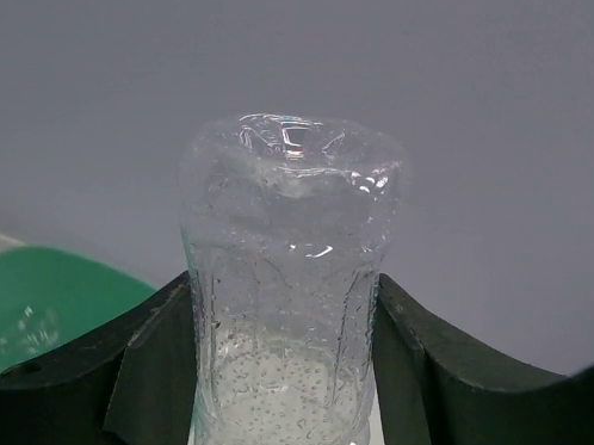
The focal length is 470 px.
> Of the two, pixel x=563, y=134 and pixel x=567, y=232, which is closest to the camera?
Should be pixel x=563, y=134.
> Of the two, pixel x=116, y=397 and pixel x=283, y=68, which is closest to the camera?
Should be pixel x=116, y=397.
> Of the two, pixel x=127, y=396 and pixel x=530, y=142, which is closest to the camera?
Should be pixel x=127, y=396.
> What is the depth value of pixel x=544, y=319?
84.0 centimetres or so.
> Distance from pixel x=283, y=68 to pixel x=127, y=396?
Looks like 52.3 centimetres.
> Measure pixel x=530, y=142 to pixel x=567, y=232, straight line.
~19.0 centimetres
